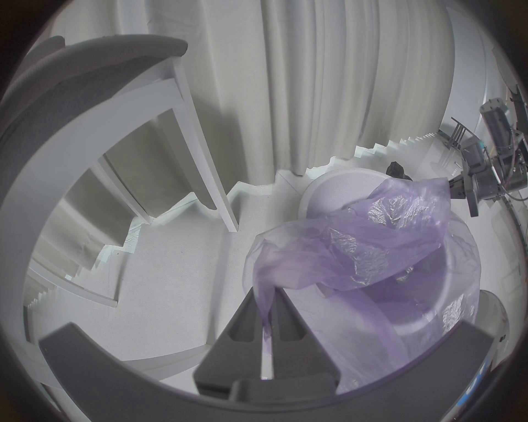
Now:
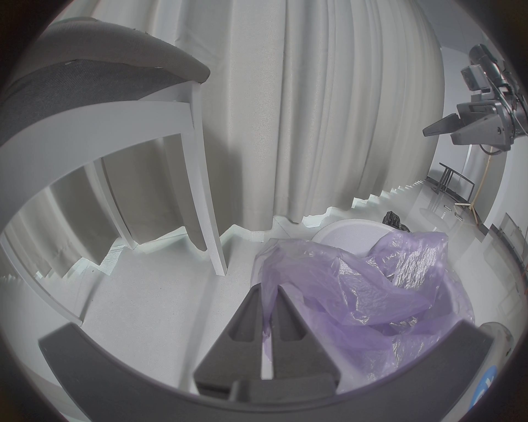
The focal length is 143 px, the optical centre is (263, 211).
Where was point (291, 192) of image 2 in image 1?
[292, 145]
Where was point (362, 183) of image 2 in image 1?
[365, 132]
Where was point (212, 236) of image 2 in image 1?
[220, 197]
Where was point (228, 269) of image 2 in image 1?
[240, 225]
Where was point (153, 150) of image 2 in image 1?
[149, 129]
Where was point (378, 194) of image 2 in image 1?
[384, 144]
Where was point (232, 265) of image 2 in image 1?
[242, 221]
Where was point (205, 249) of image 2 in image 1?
[215, 208]
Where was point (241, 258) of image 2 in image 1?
[250, 214]
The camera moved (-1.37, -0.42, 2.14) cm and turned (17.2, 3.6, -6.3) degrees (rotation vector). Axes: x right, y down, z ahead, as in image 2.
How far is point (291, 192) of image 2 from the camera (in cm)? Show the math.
Same point in image 1: (292, 145)
Lens distortion: small
With the camera's turn undone = (292, 145) rotated by (-17.2, -3.6, 6.3) degrees = (285, 195)
Disparity in x = 285 − 291 = -6 px, too small to triangulate
Depth ≈ 50.5 cm
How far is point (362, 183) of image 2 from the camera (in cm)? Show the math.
Same point in image 1: (365, 132)
Lens distortion: too large to triangulate
Depth ≈ 68.0 cm
